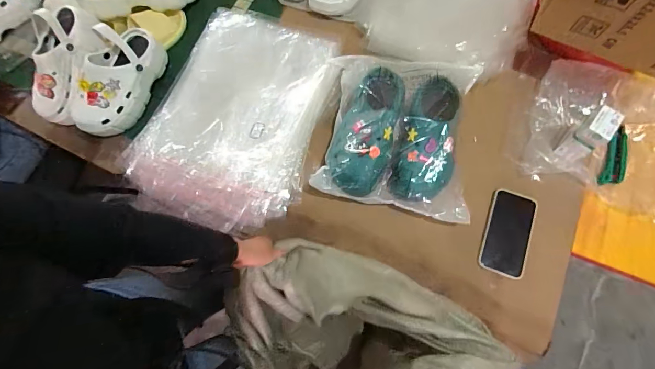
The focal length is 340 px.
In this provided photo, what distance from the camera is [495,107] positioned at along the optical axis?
0.711 metres

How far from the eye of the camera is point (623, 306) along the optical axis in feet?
3.736

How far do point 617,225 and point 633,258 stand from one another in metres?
0.062

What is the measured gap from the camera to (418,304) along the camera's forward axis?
1.836 ft

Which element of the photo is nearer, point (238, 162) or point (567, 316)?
point (238, 162)

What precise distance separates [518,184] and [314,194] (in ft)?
1.323

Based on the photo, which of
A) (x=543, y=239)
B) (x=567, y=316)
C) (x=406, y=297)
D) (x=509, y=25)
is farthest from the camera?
(x=567, y=316)

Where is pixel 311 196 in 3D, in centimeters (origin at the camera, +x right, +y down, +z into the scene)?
(-3.3, 2.3, 69.4)

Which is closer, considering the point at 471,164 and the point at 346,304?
the point at 346,304

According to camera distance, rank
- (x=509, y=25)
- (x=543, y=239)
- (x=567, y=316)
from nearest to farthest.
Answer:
1. (x=543, y=239)
2. (x=509, y=25)
3. (x=567, y=316)

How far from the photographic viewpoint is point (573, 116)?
0.685 m

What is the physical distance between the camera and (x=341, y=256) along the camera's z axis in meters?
0.615

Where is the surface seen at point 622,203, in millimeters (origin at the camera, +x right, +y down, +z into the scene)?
(572, 37, 651)

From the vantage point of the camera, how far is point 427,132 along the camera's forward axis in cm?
60.5

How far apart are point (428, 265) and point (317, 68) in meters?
0.457

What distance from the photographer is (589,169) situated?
2.184 feet

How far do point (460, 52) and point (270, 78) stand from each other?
0.408m

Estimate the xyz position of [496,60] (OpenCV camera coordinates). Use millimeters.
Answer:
(350, -257, 695)

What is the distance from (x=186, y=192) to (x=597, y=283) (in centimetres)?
132.7

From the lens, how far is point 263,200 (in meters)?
0.642

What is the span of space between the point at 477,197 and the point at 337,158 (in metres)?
0.286

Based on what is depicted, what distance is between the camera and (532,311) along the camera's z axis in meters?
0.606

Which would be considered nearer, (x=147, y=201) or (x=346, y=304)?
(x=346, y=304)
